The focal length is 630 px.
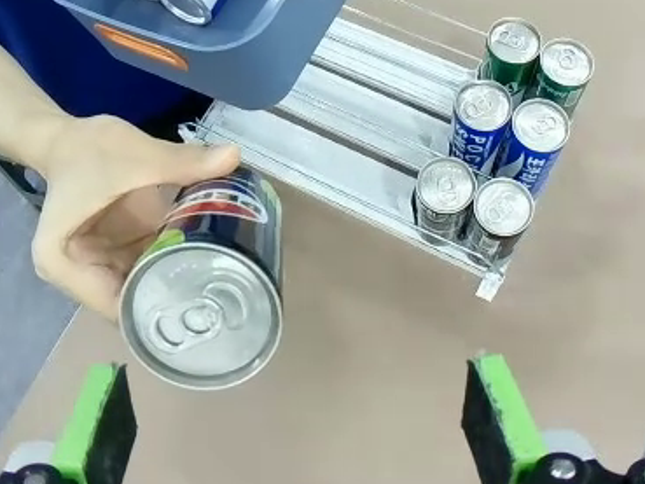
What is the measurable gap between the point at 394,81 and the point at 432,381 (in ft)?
1.09

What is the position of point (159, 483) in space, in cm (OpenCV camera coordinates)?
(-16.3, 25.0, 60.2)

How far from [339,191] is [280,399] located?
224mm

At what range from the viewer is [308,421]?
0.61m

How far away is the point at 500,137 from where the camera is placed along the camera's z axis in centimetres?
53.9

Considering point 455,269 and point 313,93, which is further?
point 313,93

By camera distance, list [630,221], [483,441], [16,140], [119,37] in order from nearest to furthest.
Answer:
1. [483,441]
2. [16,140]
3. [119,37]
4. [630,221]

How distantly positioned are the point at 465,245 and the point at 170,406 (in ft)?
1.11

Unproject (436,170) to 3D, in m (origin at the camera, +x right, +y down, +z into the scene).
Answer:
(0.098, -0.061, 0.533)

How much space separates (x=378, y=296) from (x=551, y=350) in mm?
184

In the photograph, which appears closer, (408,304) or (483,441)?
(483,441)

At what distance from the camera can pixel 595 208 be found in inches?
24.81

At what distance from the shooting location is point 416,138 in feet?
2.20

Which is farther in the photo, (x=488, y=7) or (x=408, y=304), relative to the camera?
(x=488, y=7)

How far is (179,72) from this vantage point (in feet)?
1.41

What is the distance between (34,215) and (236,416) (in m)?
1.33

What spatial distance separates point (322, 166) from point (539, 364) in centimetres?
30.6

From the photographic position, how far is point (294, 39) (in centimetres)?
41.5

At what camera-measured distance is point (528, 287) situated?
2.027 feet

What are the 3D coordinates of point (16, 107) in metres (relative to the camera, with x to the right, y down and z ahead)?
(-0.200, -0.085, 0.371)

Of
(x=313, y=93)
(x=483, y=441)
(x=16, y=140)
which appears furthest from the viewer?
(x=313, y=93)

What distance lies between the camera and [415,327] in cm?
62.0

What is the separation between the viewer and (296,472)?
593 millimetres
